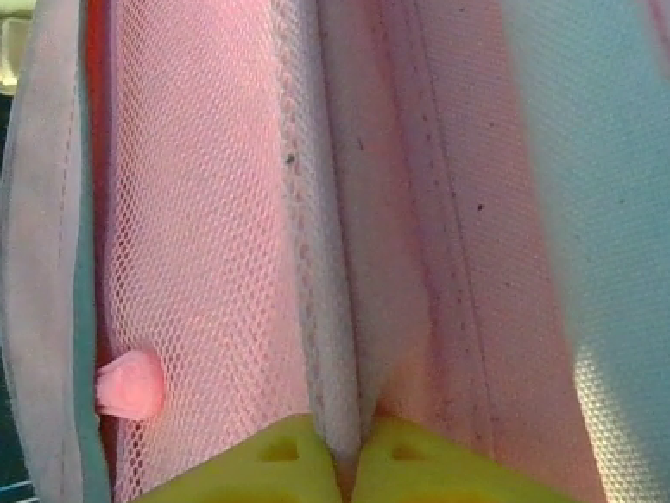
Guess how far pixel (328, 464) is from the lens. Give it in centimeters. Approximately 7.8 cm
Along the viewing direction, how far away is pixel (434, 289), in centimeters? Approximately 10.7 cm
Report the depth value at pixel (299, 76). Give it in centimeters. Approximately 9.2 cm
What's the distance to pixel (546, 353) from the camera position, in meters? Approximately 0.101 m
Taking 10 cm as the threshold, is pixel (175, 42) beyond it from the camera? Yes
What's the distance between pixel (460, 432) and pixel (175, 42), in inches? Approximately 3.4 in
